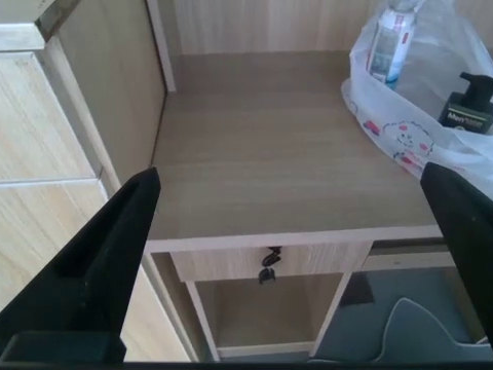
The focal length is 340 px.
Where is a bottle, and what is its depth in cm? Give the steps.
Location: (395, 25)
Opposite edges: (374, 36), (409, 45)
Size in the image = √((409 - 374)² + (45 - 36)²) = 36 px
True size ≈ 5.1 cm
Distance from the camera = focal length · true size / size in the image = 340 · 5.1 / 36 = 48.2 cm
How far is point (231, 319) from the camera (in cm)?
90.6
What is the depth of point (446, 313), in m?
1.026
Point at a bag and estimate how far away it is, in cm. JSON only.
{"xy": [491, 157], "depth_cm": 39.9}
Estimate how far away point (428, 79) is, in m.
0.553
